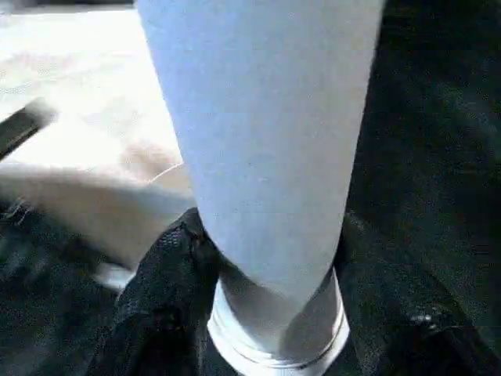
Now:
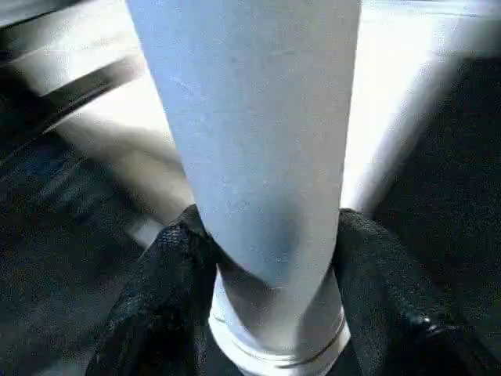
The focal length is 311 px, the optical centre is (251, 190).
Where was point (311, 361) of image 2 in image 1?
moved
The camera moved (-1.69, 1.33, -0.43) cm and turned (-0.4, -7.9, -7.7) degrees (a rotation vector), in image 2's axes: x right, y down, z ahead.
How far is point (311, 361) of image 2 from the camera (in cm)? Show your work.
In image 1: it moved, so can't triangulate
Estimated depth ≈ 11.5 cm
